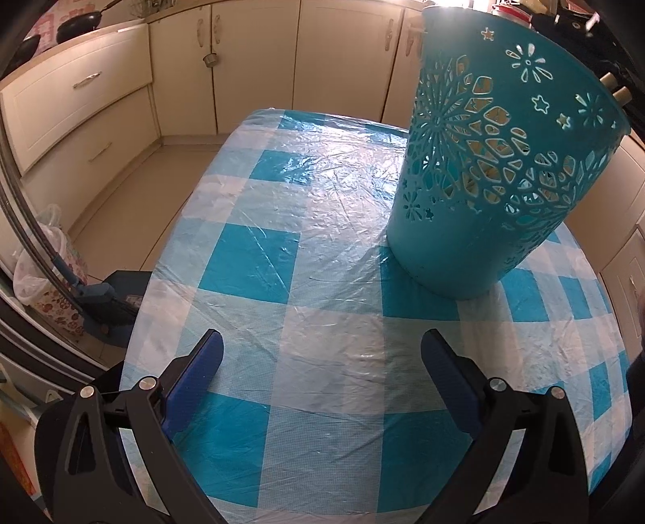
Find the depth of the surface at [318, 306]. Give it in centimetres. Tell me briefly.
13.8 cm from the camera.

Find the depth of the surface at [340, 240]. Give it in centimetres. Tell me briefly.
17.1 cm from the camera.

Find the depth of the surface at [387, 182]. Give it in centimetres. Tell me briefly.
22.3 cm from the camera.

